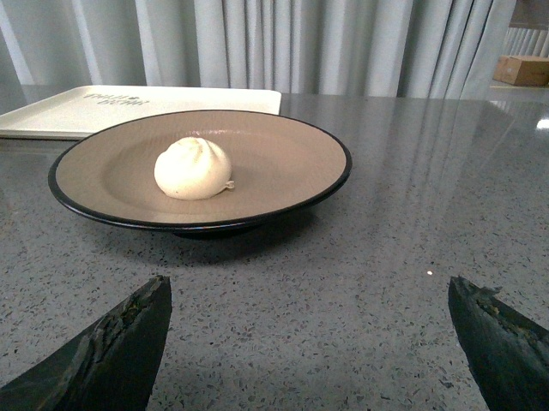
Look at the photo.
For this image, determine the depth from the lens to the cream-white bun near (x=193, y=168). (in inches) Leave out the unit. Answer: 9.3
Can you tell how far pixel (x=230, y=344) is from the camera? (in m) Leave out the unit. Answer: 0.170
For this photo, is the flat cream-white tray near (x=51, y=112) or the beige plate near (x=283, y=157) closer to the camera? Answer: beige plate
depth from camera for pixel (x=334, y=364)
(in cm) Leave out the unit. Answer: 16.2
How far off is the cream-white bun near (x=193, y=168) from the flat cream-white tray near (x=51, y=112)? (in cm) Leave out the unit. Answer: 44.4
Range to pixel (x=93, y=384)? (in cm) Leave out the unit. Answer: 6.4
